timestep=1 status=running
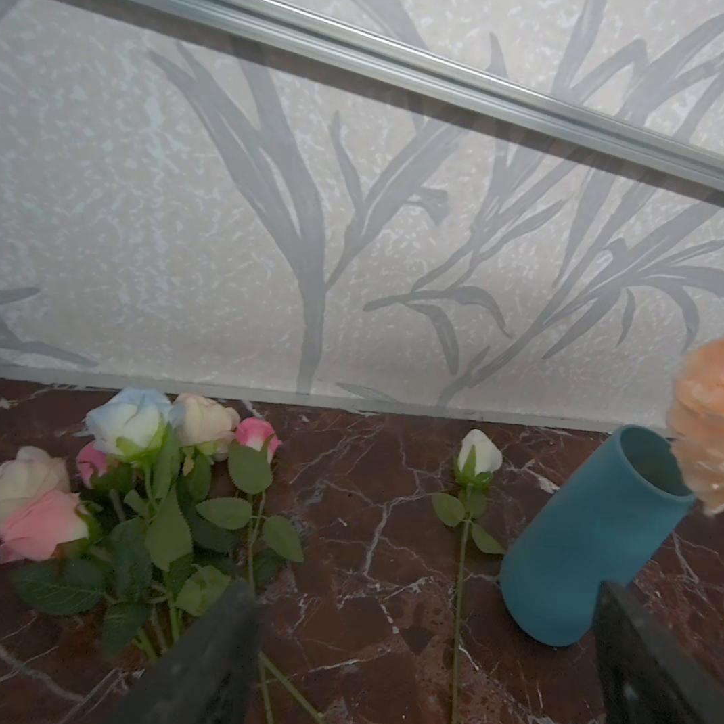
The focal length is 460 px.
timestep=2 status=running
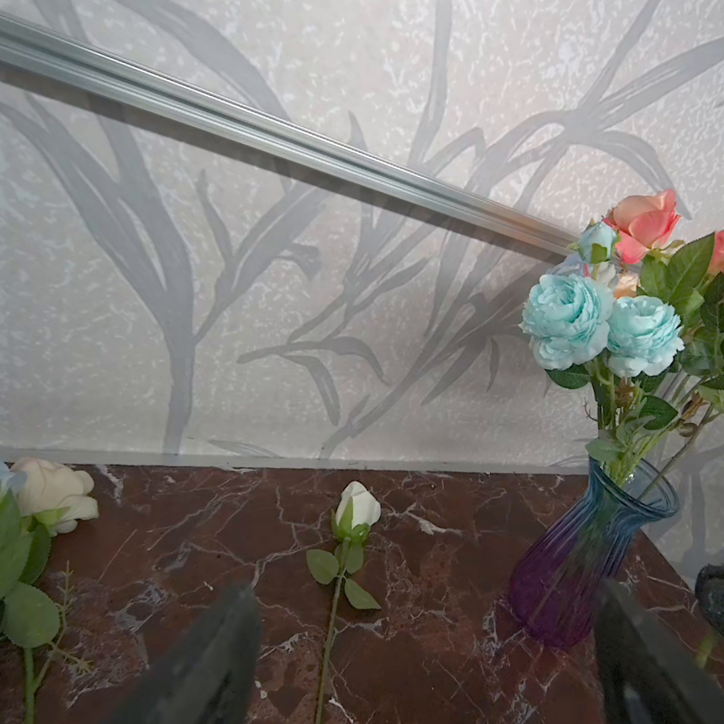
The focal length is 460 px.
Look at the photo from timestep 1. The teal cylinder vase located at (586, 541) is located 33.3 cm from the end effector's fingertips.
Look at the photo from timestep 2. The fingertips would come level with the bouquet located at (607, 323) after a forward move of 26.0 cm.
